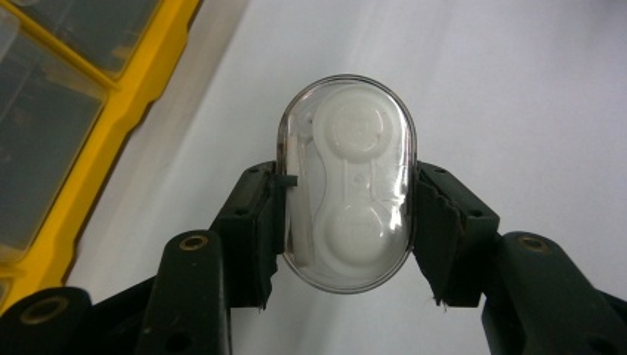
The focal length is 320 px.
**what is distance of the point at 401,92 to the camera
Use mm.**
Roughly 215 millimetres from the viewpoint.

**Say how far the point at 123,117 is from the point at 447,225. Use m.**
approx 0.209 metres

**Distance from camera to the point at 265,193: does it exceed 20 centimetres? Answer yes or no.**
no

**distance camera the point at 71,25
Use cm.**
That's 16.7 centimetres.

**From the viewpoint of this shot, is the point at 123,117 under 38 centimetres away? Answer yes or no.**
yes

